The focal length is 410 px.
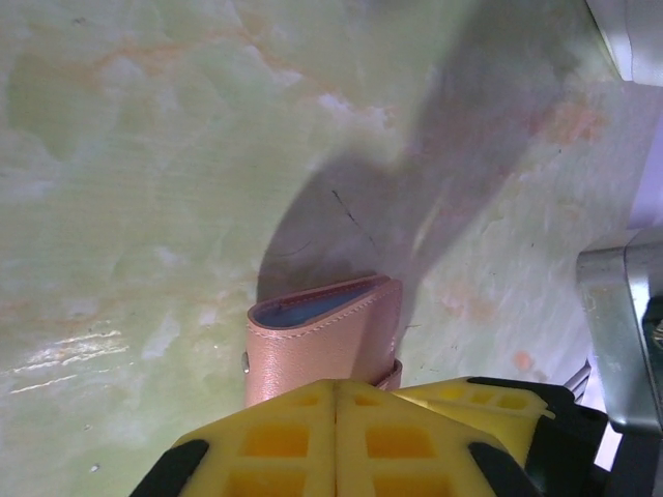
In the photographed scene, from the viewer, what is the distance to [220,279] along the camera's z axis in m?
0.125

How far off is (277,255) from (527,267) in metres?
0.247

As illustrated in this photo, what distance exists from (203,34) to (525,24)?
19.1cm

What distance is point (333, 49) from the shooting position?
13.3 cm

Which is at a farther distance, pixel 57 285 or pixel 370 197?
pixel 370 197

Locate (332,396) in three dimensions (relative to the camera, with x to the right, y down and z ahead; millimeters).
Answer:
(0, 29, 81)

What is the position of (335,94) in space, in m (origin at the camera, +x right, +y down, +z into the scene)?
(0.001, -0.052, 0.139)

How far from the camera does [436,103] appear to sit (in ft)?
0.589

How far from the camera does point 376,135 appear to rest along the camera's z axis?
0.158 meters

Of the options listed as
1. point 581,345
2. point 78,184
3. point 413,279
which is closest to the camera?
point 78,184

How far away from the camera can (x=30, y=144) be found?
85 mm

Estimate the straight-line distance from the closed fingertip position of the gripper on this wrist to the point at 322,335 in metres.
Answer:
0.036

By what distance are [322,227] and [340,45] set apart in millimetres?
62

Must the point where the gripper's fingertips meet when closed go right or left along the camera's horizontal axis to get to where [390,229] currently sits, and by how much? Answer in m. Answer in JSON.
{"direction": "right", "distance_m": 0.024}

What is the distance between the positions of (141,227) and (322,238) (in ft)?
0.215

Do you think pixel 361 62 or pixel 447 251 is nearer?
pixel 361 62

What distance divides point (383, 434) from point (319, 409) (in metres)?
0.012

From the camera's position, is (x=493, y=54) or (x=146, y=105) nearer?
(x=146, y=105)

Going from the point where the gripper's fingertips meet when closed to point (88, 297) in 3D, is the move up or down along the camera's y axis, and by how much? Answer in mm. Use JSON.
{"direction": "up", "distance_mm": 18}

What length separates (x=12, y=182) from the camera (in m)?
0.084

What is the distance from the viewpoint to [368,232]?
0.553ft

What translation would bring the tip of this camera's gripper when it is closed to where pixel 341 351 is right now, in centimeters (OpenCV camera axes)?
(0.2, 0.6, 4.6)

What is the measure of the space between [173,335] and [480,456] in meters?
0.090

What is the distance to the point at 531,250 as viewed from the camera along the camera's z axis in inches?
12.26

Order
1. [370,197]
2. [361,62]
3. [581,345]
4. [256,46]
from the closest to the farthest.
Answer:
[256,46]
[361,62]
[370,197]
[581,345]

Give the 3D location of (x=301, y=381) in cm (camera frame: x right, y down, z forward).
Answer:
(-0.9, 4.2, 12.9)

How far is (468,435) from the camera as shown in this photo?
0.218 ft
